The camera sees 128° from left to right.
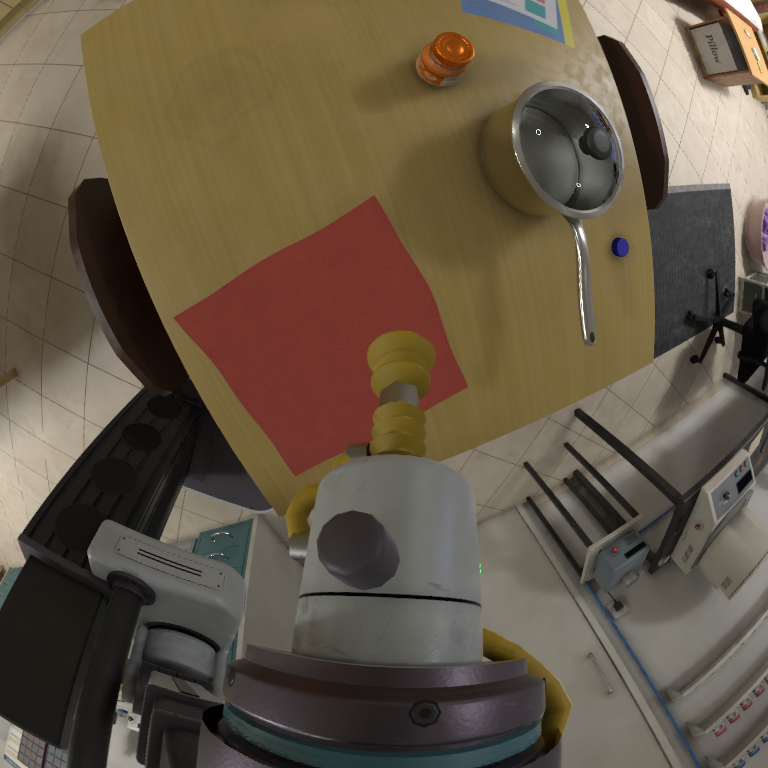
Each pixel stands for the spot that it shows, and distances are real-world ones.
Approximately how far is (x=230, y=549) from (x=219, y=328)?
132.3 cm

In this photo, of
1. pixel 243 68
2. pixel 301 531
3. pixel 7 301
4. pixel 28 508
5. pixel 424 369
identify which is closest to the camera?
pixel 301 531

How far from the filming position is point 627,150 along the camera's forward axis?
0.38 m

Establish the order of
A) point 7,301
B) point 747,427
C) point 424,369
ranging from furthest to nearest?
point 747,427
point 7,301
point 424,369

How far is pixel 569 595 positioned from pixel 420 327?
1.49 metres

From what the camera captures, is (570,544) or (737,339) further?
(737,339)

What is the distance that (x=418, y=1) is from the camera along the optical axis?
0.849ft

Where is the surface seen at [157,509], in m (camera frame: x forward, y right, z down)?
(0.664, -0.543, 0.301)

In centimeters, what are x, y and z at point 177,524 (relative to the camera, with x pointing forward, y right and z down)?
(144.3, -105.7, 71.9)

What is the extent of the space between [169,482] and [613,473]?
2123 mm

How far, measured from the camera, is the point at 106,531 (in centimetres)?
39.3

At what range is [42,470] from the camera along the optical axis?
3.883 feet

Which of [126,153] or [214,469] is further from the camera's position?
[214,469]

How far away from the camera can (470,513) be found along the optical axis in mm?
70

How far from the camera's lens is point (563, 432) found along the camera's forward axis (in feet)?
5.24

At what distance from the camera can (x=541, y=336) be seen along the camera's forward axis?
497 mm

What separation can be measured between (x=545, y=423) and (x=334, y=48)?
1643 mm

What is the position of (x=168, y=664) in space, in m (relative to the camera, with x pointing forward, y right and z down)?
(0.378, -0.381, 0.496)

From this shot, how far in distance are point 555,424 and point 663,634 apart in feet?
3.81

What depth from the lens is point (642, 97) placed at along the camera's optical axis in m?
0.38

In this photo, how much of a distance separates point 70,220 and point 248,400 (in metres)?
0.43

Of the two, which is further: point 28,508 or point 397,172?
point 28,508

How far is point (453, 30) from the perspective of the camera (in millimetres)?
286
